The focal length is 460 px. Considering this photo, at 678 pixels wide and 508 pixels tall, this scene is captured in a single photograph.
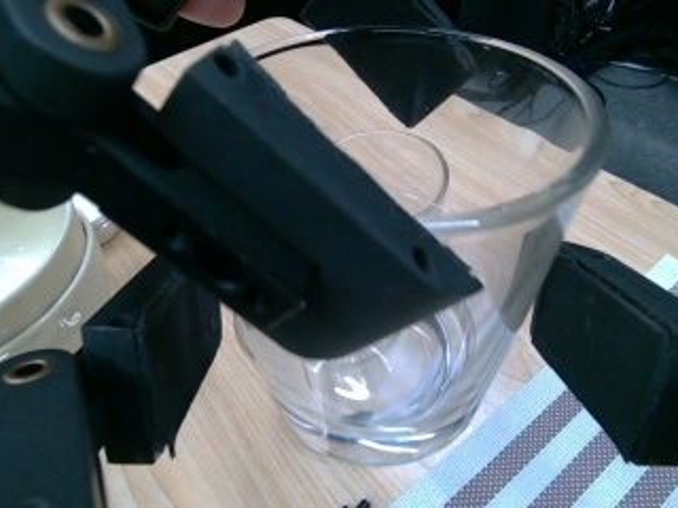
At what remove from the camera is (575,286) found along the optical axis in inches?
3.47

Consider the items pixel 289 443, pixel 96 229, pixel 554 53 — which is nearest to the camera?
pixel 289 443

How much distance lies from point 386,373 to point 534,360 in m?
0.178

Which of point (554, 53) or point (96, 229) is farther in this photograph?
point (554, 53)

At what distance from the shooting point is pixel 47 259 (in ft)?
0.673

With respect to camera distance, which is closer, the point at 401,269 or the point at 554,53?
the point at 401,269

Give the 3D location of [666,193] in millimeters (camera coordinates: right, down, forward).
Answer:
(843, -156, 1175)

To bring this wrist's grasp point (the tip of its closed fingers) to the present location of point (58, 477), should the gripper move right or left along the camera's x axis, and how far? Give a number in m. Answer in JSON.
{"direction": "left", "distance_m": 0.043}

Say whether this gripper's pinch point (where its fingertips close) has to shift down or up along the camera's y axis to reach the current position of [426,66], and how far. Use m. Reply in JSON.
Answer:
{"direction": "up", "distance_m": 0.047}

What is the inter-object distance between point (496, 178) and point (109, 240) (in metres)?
0.306

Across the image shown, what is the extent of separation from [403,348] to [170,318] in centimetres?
4.5

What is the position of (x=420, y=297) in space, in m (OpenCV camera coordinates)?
(0.008, 0.004, 0.042)

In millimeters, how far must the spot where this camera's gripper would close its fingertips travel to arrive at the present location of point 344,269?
72

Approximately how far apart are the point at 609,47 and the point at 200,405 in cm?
177.6

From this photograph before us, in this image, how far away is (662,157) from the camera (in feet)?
4.165

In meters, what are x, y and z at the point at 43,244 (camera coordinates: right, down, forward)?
(-0.173, -0.006, 0.269)

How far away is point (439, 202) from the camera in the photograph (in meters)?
0.128

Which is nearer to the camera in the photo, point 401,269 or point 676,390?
point 401,269

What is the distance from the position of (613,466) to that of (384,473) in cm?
10.3

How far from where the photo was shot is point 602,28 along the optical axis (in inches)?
59.47

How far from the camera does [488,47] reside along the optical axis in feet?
0.299

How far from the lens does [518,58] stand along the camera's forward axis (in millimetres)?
88

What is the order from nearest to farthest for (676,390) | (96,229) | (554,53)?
1. (676,390)
2. (96,229)
3. (554,53)

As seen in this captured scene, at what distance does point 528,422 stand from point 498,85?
182 mm

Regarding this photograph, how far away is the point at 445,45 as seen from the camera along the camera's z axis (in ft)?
0.312

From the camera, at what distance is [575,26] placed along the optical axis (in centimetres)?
144.4

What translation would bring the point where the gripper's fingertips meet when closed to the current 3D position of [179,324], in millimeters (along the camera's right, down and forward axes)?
(-39, 7, -25)
